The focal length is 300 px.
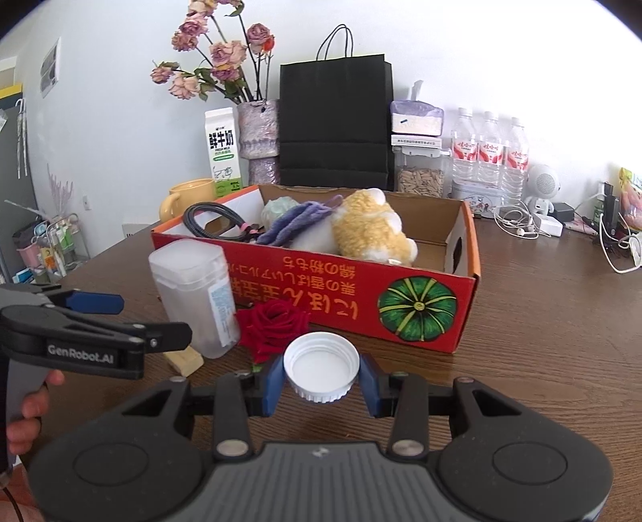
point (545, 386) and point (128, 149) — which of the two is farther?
point (128, 149)

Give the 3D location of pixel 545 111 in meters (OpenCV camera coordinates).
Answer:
(0.515, -0.414, 0.449)

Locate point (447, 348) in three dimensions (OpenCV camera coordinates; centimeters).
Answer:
(9.9, 4.6, 21.9)

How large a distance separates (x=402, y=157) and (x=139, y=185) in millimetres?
1041

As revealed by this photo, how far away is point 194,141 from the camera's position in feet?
2.73

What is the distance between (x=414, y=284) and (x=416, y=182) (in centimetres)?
44.2

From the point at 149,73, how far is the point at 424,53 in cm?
93.6

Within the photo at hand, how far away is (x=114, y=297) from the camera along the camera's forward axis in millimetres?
219

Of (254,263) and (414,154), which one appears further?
(414,154)

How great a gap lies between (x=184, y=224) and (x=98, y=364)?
0.825 ft

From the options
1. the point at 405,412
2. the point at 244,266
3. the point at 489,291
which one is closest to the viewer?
the point at 405,412

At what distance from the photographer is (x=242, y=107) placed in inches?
23.71

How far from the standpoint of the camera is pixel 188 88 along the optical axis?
524mm

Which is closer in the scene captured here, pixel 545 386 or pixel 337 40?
pixel 545 386

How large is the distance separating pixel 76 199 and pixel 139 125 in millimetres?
860

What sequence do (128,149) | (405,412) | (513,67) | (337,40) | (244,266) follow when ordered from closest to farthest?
(405,412)
(244,266)
(513,67)
(337,40)
(128,149)

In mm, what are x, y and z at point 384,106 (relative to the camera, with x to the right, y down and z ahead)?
(124, -368, 508)

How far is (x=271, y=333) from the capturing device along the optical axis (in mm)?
212

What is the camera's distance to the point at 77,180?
118.4 cm

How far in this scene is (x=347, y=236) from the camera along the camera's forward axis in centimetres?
23.4

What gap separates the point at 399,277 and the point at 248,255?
0.12m

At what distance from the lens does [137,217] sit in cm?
111.5

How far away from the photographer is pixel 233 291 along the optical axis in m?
0.28
